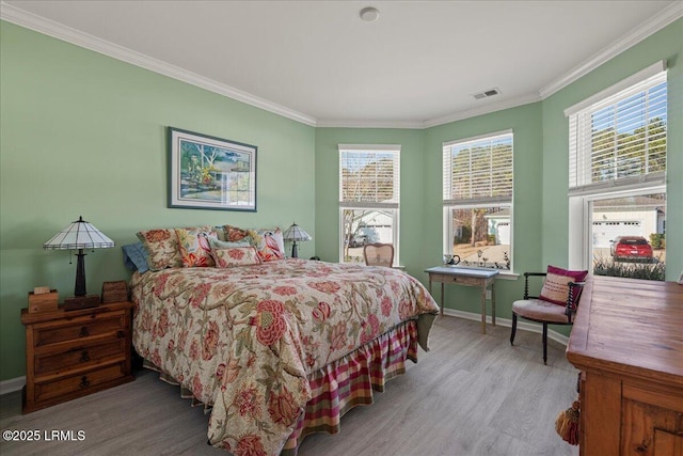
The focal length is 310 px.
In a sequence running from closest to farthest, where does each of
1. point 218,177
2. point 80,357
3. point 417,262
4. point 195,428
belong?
point 195,428, point 80,357, point 218,177, point 417,262

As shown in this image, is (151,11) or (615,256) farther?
(615,256)

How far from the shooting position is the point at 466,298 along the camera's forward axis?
4289 mm

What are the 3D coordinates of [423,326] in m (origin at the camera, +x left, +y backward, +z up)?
(-0.69, -2.65, -0.83)

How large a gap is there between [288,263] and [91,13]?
251 cm

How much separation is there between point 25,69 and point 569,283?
4.79 metres

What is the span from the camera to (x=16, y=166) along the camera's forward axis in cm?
235

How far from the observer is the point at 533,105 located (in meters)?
3.79

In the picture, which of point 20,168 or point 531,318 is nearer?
point 20,168

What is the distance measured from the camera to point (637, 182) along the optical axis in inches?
103

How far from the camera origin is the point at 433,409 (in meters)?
2.10

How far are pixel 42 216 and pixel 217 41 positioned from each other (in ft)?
6.54

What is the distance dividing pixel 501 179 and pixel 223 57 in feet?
11.5

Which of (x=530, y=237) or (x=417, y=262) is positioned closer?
(x=530, y=237)

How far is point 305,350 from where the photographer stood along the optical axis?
5.47ft

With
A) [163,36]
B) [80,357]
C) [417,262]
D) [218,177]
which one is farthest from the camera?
[417,262]

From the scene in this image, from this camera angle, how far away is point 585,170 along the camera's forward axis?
10.4 feet

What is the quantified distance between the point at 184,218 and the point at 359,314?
228cm

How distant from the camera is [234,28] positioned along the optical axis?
254cm

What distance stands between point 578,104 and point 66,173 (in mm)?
4725

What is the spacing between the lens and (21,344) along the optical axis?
7.90 ft

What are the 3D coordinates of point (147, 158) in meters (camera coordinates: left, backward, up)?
(1.87, -3.05, 0.67)

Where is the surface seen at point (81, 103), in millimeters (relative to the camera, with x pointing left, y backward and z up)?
(2185, -2648, 1050)
